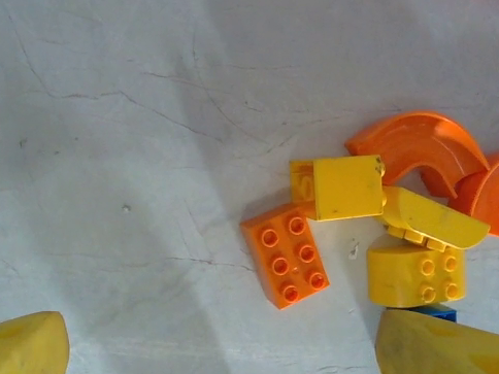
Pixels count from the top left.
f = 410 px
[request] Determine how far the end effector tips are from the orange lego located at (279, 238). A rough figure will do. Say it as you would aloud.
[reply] Five inches
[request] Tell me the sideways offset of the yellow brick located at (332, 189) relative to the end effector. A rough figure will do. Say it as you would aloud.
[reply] Right two inches
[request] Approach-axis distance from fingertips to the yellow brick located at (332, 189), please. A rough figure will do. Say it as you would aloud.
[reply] Five inches
